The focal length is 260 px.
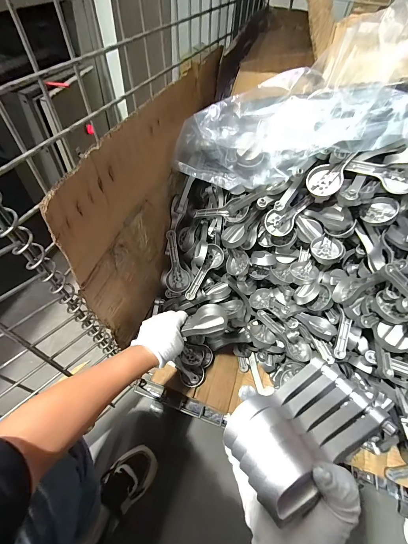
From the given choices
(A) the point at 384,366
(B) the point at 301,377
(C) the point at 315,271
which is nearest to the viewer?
(B) the point at 301,377

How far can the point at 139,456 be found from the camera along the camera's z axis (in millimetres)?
610

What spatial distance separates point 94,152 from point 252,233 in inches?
14.68

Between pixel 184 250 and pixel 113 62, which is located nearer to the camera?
pixel 184 250

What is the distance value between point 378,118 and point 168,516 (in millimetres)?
895

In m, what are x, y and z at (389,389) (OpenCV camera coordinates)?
(0.362, 0.230, 0.502)

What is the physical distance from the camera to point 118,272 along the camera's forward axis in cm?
43.9

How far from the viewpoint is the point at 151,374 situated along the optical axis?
653 mm

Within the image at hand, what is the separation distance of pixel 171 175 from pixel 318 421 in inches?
18.85

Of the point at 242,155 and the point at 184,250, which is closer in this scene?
the point at 242,155

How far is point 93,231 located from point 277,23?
86.4 cm

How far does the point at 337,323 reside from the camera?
0.517 m

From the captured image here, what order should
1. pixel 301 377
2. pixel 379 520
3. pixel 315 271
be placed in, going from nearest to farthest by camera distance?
pixel 301 377, pixel 315 271, pixel 379 520

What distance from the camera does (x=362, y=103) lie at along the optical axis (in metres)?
0.397

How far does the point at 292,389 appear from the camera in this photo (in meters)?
0.263

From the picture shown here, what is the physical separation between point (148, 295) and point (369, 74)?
57.4cm

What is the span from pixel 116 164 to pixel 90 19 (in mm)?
765

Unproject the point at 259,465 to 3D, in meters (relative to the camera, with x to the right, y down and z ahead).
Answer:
(0.043, 0.152, 0.202)

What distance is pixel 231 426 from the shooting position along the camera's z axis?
0.749 feet

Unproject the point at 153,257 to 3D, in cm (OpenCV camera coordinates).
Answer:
(-10.7, -3.1, 55.0)

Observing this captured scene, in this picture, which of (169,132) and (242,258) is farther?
(242,258)

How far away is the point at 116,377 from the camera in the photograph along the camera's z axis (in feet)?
1.165

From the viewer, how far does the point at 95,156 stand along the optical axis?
12.24 inches
